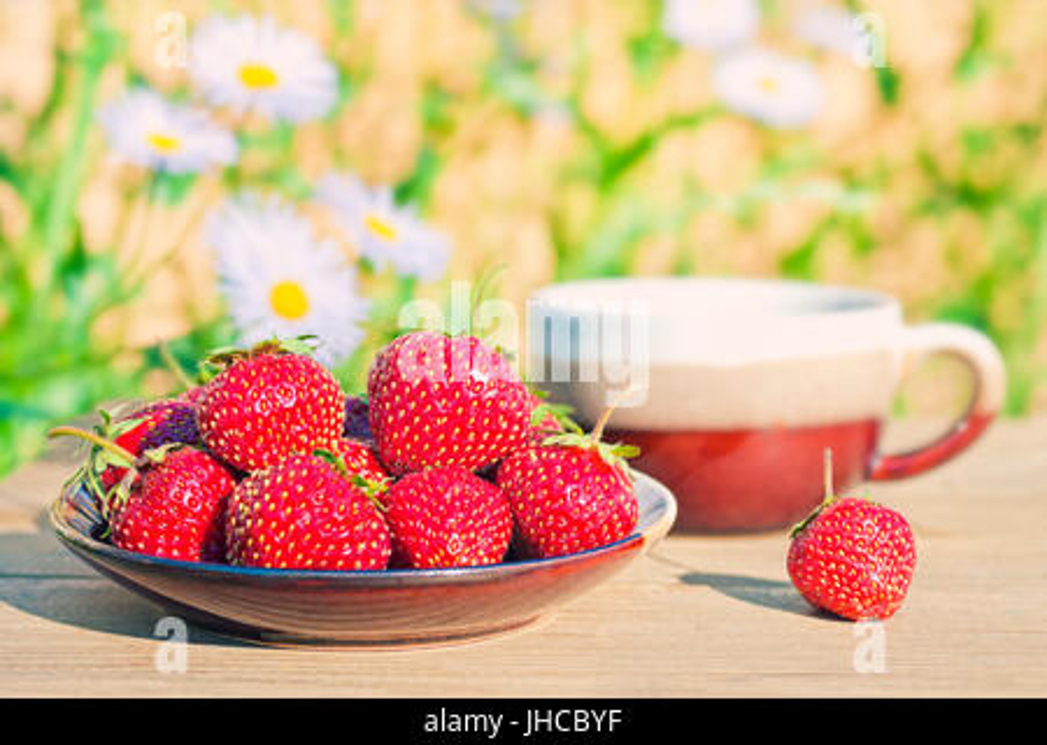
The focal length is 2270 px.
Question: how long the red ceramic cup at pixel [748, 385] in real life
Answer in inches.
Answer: I'd guess 5.2 inches.

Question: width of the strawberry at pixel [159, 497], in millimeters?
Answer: roughly 29 millimeters

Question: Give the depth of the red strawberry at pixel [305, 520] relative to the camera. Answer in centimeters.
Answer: It's about 51.9 centimeters away.

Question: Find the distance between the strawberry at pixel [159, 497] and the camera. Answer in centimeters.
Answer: I'd say 53.9 centimeters.

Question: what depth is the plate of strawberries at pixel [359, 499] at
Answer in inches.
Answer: Around 20.8 inches.

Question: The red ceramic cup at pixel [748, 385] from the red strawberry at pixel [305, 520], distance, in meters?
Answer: Around 0.165 meters, point to point.

